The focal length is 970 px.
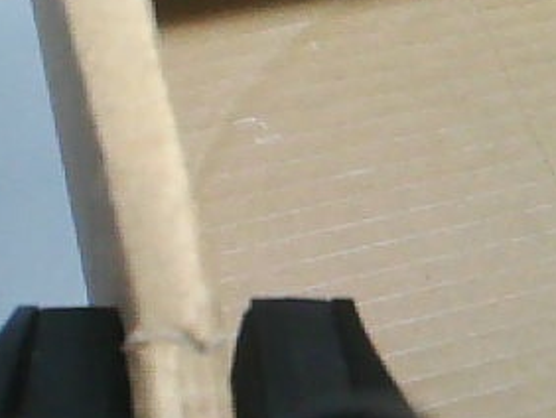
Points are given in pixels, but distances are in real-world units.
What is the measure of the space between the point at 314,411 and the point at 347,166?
239 millimetres

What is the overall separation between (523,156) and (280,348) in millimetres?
258

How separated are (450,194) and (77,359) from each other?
24.5 centimetres

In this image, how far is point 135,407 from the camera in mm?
102

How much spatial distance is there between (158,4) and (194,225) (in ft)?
0.81

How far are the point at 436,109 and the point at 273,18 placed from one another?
64 mm

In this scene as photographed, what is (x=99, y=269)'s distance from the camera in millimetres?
124

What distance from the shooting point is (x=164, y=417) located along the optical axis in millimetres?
101

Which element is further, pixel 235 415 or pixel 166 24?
pixel 166 24

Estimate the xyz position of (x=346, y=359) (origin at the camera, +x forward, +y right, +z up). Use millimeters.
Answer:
(103, 7, -15)

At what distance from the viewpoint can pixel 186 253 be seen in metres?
0.11

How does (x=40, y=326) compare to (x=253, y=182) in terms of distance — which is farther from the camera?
(x=253, y=182)

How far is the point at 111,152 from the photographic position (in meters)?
0.11

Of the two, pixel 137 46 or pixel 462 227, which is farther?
pixel 462 227

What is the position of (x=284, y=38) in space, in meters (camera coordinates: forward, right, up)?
(0.344, 0.003, 0.060)

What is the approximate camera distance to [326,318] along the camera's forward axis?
0.11 metres

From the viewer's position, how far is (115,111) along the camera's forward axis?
11.6cm

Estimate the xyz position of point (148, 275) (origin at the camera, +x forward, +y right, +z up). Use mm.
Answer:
(109, -14, -7)

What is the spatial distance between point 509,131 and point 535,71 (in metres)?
0.02

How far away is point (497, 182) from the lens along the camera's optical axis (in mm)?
339

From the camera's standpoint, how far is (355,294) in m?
0.31
